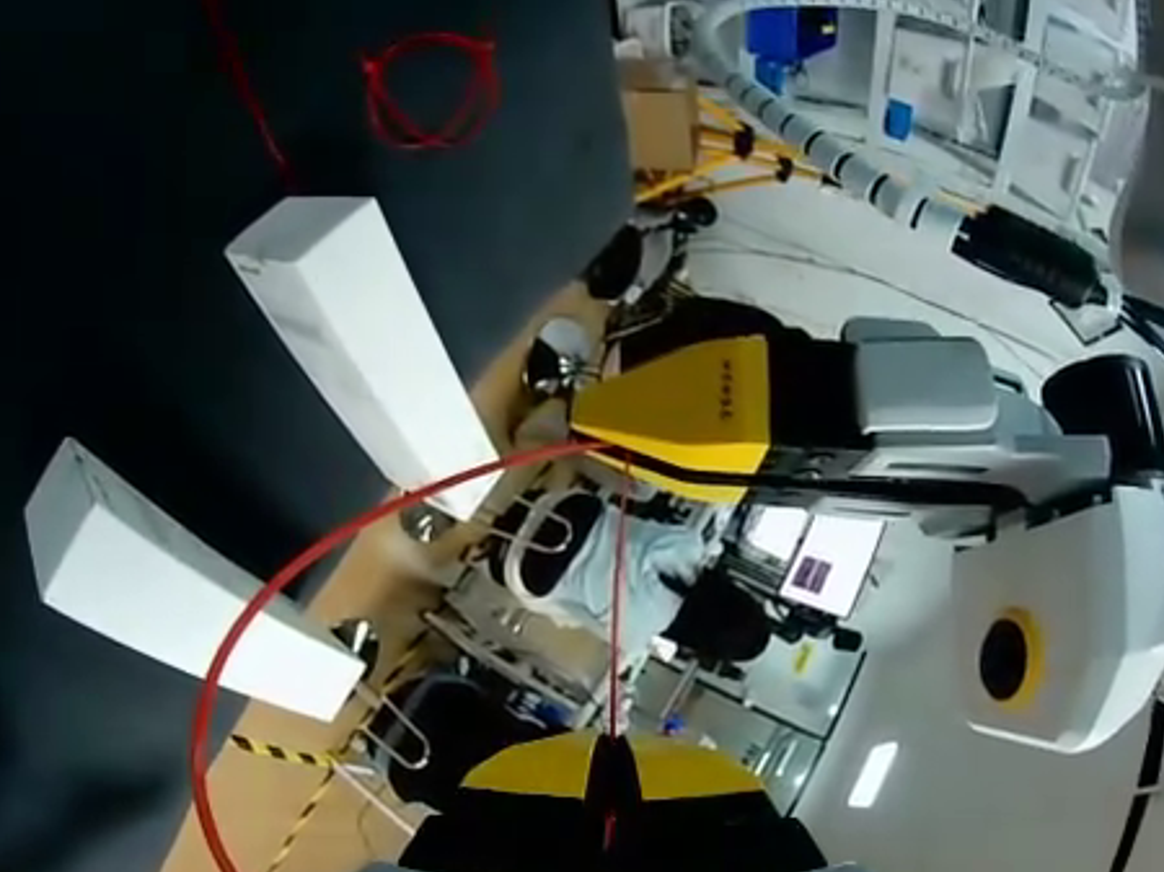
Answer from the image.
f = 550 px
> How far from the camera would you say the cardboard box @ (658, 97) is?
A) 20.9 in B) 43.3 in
B
